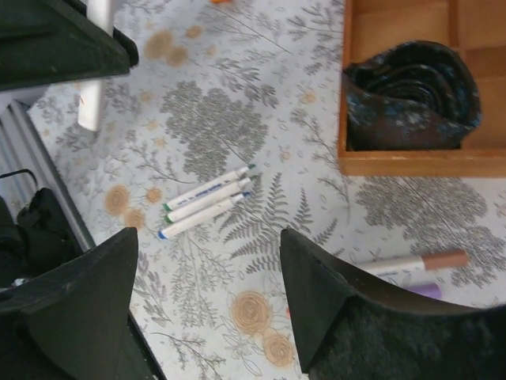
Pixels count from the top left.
Would the fingertips go beyond being level with the white pen at pixel 203,215 if the gripper moved 0.3 m the way it points? (Y/N) Answer: Y.
which way does the brown cap at pixel 450,259 need to move to get to the white pen at pixel 203,215? left or right? Answer: Left.
Would the fingertips stop short of the brown cap at pixel 450,259 with the gripper advancing 0.08 m? (Y/N) Answer: N.
